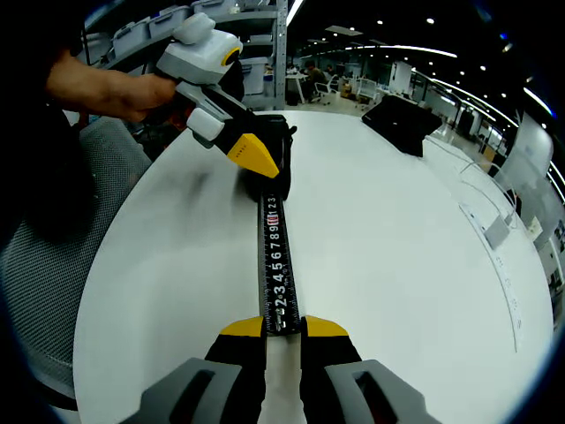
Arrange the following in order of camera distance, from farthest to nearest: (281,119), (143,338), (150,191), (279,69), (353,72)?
(353,72) > (279,69) > (150,191) > (281,119) > (143,338)

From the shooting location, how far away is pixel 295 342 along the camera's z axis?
0.377 ft

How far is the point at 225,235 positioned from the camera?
0.588 feet

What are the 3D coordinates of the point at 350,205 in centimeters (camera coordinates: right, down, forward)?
(7.9, -2.4, 21.4)

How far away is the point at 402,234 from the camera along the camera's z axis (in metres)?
0.187

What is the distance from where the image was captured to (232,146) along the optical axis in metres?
0.158

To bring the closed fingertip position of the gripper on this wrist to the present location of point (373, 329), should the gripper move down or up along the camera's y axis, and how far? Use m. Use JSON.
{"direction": "down", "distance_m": 0.021}

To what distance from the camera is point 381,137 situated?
1.316 ft

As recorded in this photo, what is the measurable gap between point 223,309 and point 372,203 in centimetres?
20.5

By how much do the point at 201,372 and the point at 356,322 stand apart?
11.9 cm

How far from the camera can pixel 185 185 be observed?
0.237m

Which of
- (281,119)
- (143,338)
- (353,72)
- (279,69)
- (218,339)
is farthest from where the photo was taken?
(353,72)

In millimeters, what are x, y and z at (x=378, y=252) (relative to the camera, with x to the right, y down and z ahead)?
(94, 27, 170)

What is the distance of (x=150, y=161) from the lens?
29.7 centimetres

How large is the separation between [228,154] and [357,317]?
18.2 cm

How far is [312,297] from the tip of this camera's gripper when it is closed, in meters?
0.024

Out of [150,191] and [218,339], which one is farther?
[150,191]

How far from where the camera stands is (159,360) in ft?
0.302

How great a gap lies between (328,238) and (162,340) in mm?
179

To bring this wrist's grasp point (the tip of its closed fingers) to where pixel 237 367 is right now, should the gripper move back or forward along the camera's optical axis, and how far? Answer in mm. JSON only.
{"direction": "back", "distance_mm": 72}

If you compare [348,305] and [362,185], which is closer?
[348,305]

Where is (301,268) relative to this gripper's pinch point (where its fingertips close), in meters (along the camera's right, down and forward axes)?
(0.010, -0.025, 0.032)

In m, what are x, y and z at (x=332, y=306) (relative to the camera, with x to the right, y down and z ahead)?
(0.038, 0.065, 0.135)

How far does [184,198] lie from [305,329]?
0.212 meters

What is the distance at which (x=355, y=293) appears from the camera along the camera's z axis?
0.142 meters

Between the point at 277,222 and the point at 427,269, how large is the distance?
0.170m

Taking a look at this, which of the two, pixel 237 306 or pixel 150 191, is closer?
pixel 237 306
